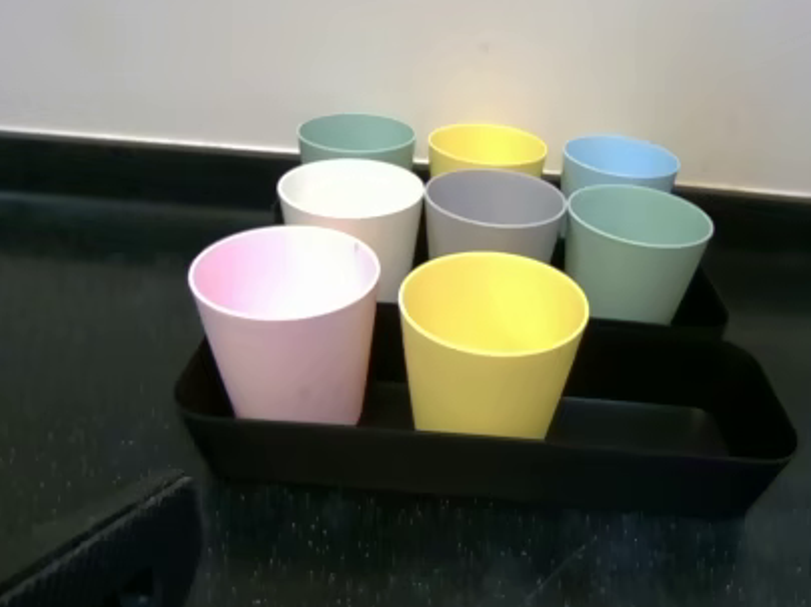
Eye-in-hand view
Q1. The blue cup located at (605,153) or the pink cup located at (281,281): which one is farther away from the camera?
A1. I think the blue cup.

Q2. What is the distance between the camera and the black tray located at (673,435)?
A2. Depth: 33.0 centimeters.

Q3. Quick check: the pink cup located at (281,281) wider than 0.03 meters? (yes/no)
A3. yes

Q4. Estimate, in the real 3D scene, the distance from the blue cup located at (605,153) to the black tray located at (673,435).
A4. Somewhere around 19.5 centimeters.

